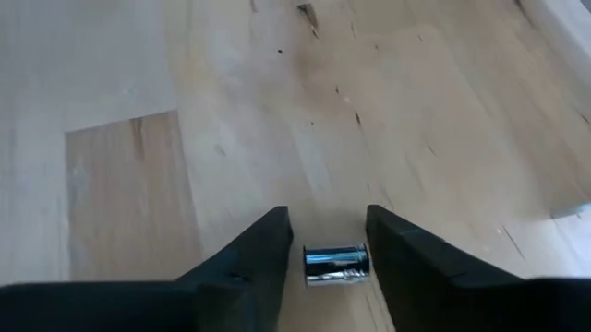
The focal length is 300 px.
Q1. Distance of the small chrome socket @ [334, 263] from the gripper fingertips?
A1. 19 mm.

